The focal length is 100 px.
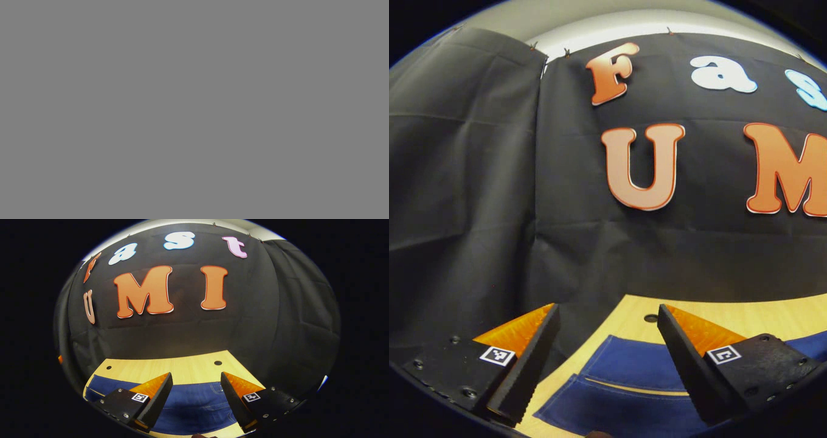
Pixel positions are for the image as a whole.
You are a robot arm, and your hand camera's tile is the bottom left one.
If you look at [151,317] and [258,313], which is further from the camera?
[258,313]

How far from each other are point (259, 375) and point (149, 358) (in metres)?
0.966

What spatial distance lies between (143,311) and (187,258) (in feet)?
1.295

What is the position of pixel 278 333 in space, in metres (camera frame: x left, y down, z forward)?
(-0.583, 0.017, 0.505)

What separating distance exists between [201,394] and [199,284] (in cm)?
60.5

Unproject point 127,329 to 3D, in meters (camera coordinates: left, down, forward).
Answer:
(0.405, -0.010, 0.481)

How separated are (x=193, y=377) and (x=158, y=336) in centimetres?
33.3

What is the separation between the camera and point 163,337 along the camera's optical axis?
0.559 metres

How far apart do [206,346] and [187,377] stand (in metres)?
0.273

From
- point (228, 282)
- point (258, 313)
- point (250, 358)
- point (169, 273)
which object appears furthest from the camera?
point (250, 358)

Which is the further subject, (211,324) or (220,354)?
(220,354)

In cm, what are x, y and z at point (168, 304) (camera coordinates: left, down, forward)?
(13.4, -15.2, 46.6)

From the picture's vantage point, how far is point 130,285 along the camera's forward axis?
1.201ft

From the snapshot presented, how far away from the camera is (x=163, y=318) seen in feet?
1.635

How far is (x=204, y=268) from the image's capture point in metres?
0.410

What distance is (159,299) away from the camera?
0.441 metres

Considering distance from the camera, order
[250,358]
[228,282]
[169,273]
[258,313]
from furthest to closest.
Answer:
[250,358]
[258,313]
[228,282]
[169,273]

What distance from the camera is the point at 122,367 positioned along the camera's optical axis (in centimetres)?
53.0

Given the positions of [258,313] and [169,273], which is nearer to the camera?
[169,273]

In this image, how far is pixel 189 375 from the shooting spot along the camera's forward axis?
1.657 feet

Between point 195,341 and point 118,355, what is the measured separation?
0.620 metres

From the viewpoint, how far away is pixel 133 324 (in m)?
0.473

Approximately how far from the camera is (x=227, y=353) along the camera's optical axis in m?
0.712
